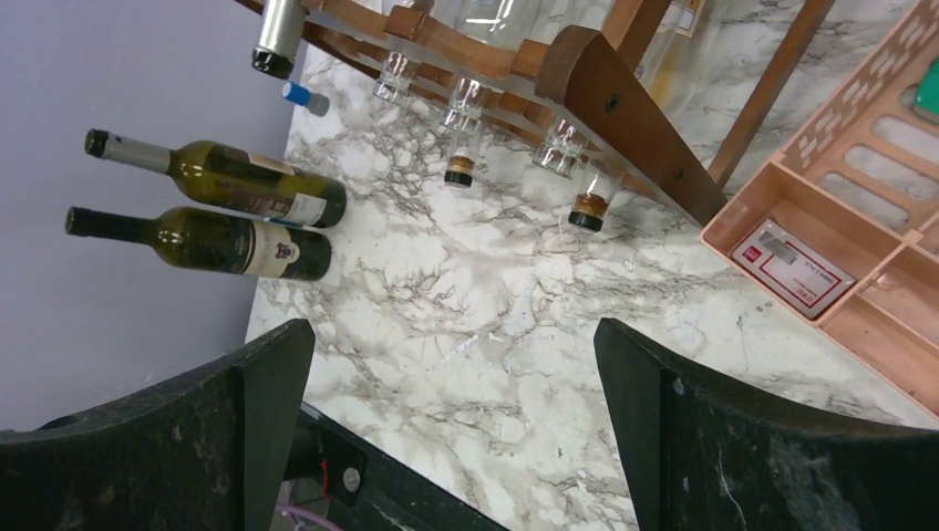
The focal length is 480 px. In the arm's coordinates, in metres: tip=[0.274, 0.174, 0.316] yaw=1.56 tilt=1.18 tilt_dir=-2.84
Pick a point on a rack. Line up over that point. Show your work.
Rack: pixel (568, 80)
Going straight down, the gripper lands at: (692, 351)
Gap right in the image: about 0.028 m, after correcting for the viewing angle (in raw pixels, the point is left of the landing spot)
Gap up in the image: about 0.091 m
Image right, in the arm's axes = (cos(yaw), sin(yaw)) = (cos(1.56), sin(1.56)) = (0.011, 1.000)
Image up, in the arm's axes = (-sin(yaw), cos(yaw)) = (-1.000, 0.011)
Move = gap right * image right + gap up * image up = 0.028 * (0.011, 1.000) + 0.091 * (-1.000, 0.011) = (-0.091, 0.029) m
Target = tip + move = (0.274, 0.174) + (-0.091, 0.029) = (0.183, 0.203) m
Distance to move = sqrt((-0.091)^2 + 0.029^2) = 0.096 m
Already lined up (within 0.02 m)? 0.096 >= 0.02, so no
